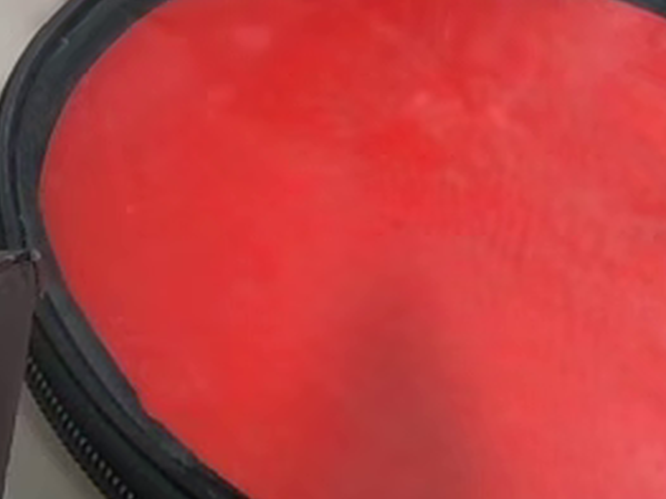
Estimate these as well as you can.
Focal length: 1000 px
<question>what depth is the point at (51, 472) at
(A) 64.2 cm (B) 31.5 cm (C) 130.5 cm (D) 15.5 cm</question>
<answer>(D)</answer>
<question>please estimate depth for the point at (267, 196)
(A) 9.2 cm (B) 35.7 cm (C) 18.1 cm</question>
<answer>(C)</answer>
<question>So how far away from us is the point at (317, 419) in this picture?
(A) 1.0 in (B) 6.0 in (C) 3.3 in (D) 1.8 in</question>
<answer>(B)</answer>
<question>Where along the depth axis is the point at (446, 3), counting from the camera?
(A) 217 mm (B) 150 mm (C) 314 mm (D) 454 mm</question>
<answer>(A)</answer>
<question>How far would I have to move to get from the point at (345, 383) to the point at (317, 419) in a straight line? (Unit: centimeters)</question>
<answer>0.8 cm</answer>
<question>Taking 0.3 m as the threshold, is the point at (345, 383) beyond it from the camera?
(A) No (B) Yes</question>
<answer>(A)</answer>
